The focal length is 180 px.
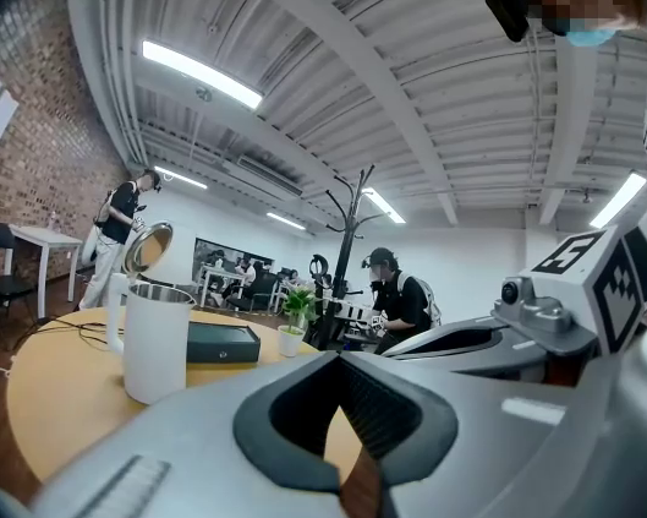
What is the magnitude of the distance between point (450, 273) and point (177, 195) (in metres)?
6.561

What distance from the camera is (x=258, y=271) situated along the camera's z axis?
3.921 meters

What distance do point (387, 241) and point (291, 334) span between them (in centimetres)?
378.7

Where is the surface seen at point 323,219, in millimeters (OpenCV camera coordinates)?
(-3, -1074, 4980)

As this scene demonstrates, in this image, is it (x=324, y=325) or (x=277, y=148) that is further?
(x=277, y=148)

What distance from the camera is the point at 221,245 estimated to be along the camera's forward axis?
478.6 centimetres

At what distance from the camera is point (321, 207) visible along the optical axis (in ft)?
16.078

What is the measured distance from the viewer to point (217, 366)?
468mm

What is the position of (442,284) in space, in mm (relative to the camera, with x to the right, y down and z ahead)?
(2256, 492, 3111)

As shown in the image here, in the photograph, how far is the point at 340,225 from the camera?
16.733 feet

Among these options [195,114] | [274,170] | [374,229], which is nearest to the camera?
[195,114]

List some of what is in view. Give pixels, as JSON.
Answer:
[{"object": "teapot", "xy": [157, 342]}]

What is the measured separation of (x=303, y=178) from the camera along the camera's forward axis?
3.606 meters

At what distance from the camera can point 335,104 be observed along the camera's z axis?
1774mm

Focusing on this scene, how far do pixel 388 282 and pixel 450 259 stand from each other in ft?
8.605

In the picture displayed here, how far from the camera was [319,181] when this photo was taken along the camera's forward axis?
119.21 inches

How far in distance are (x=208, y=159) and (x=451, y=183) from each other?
4.333 m
